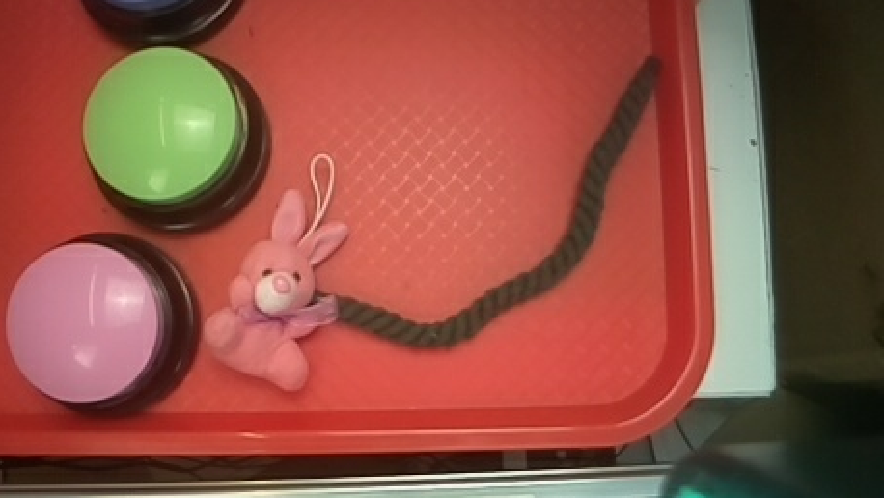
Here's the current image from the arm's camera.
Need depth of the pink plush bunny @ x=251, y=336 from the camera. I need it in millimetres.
278 millimetres from the camera.

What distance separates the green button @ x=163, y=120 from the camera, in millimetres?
It's 283 millimetres away.

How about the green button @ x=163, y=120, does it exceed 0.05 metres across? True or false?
true

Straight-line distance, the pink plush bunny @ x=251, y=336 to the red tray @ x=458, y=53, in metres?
Straight line: 0.177 metres.

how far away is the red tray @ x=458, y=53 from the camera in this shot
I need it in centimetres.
The depth is 32.3 centimetres.

